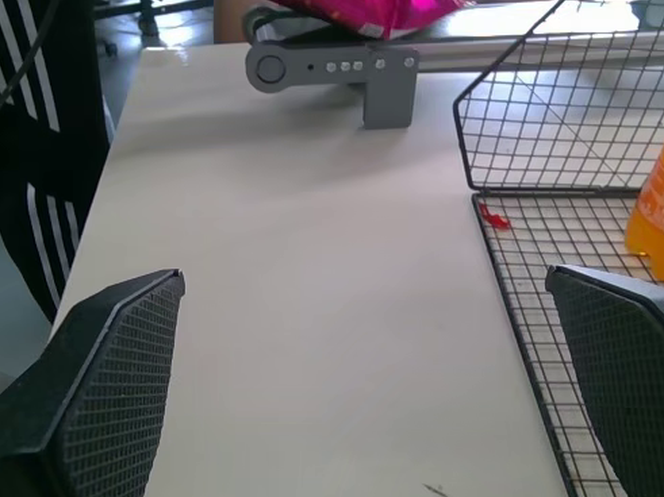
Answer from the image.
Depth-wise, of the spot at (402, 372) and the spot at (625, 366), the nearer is the spot at (625, 366).
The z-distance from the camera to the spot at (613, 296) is 8.1 cm.
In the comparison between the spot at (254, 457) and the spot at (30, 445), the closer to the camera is the spot at (30, 445).
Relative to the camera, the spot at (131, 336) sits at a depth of 7.5 cm.
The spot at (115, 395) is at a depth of 6.8 cm.
